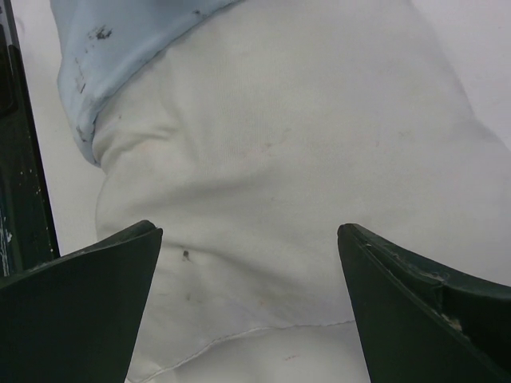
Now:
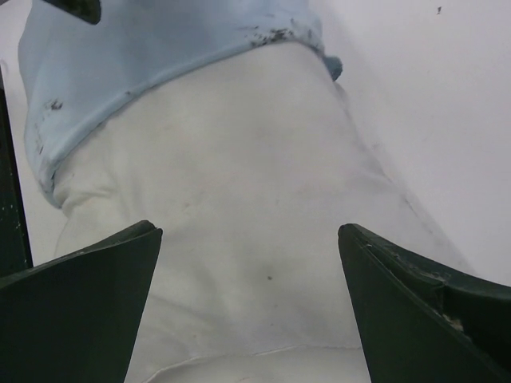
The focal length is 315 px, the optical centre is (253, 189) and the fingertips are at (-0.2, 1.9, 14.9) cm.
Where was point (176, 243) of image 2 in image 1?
[255, 189]
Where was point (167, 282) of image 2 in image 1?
[234, 238]
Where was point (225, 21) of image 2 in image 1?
out of view
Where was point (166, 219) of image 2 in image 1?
[243, 161]
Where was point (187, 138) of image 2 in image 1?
[269, 66]
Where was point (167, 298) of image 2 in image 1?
[233, 257]
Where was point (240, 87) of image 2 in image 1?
[331, 8]
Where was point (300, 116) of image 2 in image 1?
[399, 46]
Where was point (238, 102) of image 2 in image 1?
[329, 25]
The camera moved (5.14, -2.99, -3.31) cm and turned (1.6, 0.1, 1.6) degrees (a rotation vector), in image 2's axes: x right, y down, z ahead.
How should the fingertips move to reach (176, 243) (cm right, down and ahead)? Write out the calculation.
Match in image 1: (255, 189)
Lens distortion: small
With the camera's turn undone = (255, 189) rotated by (-1.6, -0.1, -1.6) degrees = (255, 198)
Parallax in x = 255 - 176 = 79 px
Pixels from centre = 255 - 253 = 2 px
Depth = (focal length * move right - pixels from centre * move ahead) / parallax = (315 * 5.14 - 2 * (-3.31)) / 79 = (1619.1 - (-6.62)) / 79 = 1625.72 / 79 = 20.6 cm
Right of the camera = (x - centre x) * depth / focal length = (176 - 253) * 20.6 / 315 = -5.0 cm
Down from the camera = (y - centre y) * depth / focal length = (243 - 189) * 20.6 / 315 = 3.5 cm
Offset = (right, down, depth) - fingertips = (-5.0, 3.5, 20.6) - (-0.2, 1.9, 14.9) = (-4.8, 1.6, 5.7) cm
If I closed now, would that point be between the fingertips? no
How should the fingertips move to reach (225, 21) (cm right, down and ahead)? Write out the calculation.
Match in image 1: out of view, so can't triangulate
Estimated depth ~ 22.6 cm
Right of the camera = (x - centre x) * depth / focal length = (225 - 253) * 22.6 / 315 = -2.0 cm
Down from the camera = (y - centre y) * depth / focal length = (21 - 189) * 22.6 / 315 = -12.1 cm
Offset = (right, down, depth) - fingertips = (-2.0, -12.1, 22.6) - (-0.2, 1.9, 14.9) = (-1.8, -14.0, 7.7) cm
If I closed now, would that point be between the fingertips? no
